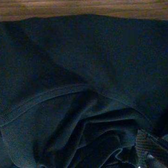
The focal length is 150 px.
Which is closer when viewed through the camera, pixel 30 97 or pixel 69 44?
pixel 30 97

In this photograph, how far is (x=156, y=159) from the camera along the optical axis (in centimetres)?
8.2

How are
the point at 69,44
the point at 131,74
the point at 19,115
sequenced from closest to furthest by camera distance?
the point at 19,115
the point at 69,44
the point at 131,74

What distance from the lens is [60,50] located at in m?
0.141

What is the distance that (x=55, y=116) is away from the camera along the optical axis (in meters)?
0.138

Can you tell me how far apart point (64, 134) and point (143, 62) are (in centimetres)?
11.0

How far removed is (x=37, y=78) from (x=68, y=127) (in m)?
0.054

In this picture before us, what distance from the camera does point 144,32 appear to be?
0.166 meters

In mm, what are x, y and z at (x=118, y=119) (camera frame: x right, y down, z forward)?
(34, 36, 161)

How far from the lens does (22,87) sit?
0.124 metres

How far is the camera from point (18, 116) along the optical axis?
122 mm

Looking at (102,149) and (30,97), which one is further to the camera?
(102,149)

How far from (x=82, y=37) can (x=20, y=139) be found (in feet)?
0.358

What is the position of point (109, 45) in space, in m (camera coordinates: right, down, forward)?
(0.025, -0.038, 0.156)

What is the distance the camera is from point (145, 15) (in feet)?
0.558

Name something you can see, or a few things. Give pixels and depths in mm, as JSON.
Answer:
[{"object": "shirt", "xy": [100, 61], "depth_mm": 153}]

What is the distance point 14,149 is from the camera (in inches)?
4.80

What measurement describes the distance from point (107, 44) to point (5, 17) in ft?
0.337
